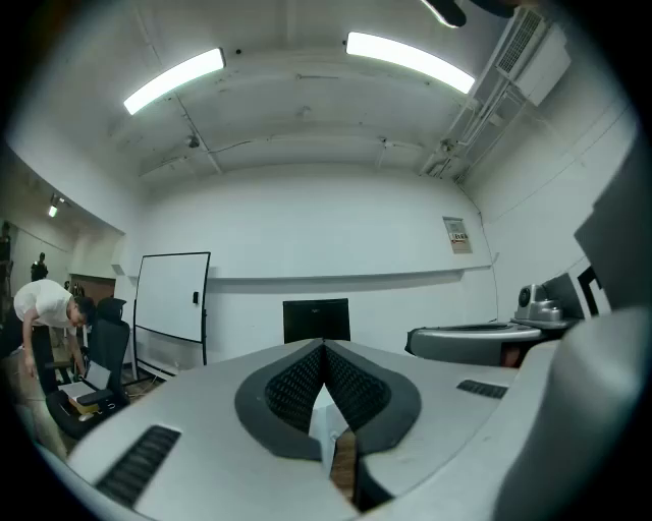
The camera is separated from point x=294, y=207 by 1.69 metres.
The camera depth at point x=302, y=248 is 1.55 metres.
The 3D distance between point x=362, y=265 and point x=294, y=207 comes to 0.99 metres.
The picture puts point x=235, y=174 at a depth of 1.82 metres.
